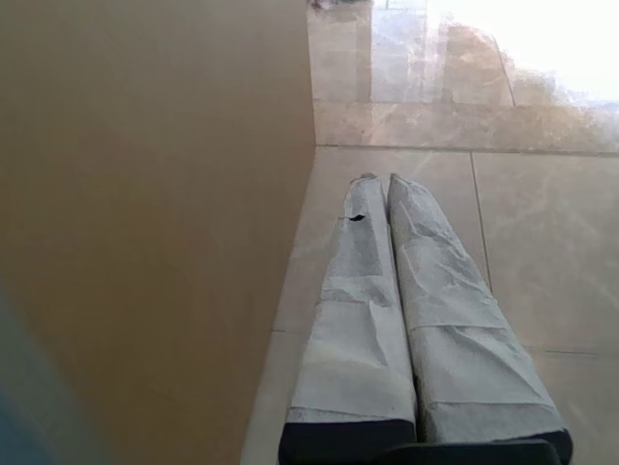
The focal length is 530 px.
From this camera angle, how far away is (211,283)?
0.614 m

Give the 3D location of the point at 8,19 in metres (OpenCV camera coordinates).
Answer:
(-0.154, -0.109, 0.276)

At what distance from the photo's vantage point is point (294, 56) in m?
1.059

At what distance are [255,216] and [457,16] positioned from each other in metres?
1.649

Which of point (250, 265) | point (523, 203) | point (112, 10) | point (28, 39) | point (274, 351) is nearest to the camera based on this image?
point (28, 39)

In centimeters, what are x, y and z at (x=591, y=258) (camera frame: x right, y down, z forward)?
(56.7, 5.3, 103.5)

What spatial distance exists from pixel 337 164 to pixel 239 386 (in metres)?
0.720

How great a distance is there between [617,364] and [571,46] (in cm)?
135.7

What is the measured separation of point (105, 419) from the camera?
0.399 metres

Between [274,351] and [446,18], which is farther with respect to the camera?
[446,18]

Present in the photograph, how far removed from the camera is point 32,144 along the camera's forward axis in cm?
30.0

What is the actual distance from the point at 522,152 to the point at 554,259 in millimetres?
390

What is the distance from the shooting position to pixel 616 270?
100.4 centimetres

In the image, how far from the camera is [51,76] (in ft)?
1.028

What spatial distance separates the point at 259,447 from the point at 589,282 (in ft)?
2.219

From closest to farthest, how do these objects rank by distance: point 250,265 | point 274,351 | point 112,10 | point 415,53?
point 112,10, point 250,265, point 274,351, point 415,53

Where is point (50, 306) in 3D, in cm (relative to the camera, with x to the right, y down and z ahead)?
(-15.5, 4.4, 32.8)

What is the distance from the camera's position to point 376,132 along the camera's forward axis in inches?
56.49

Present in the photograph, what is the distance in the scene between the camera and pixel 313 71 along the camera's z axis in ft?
5.755

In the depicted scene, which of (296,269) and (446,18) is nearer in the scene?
(296,269)

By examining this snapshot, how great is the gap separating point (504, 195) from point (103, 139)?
1.017 meters

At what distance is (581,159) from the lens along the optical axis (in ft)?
4.217

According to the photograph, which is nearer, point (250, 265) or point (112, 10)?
point (112, 10)
